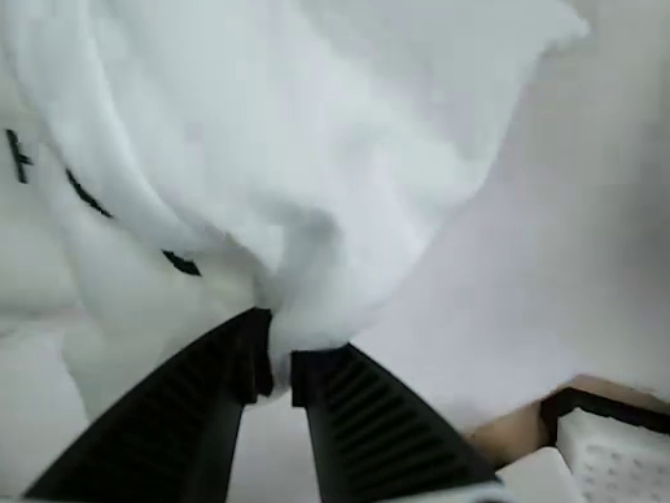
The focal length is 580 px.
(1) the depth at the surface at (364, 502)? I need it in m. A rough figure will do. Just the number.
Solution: 0.08
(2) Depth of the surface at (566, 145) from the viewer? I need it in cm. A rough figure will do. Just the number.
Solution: 20
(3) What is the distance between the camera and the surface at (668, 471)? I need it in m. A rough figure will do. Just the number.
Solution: 0.24
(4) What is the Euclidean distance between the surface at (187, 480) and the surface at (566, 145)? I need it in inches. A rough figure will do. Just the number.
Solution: 6
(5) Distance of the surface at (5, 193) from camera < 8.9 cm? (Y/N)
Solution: N.
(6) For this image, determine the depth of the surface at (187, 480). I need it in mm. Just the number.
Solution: 83
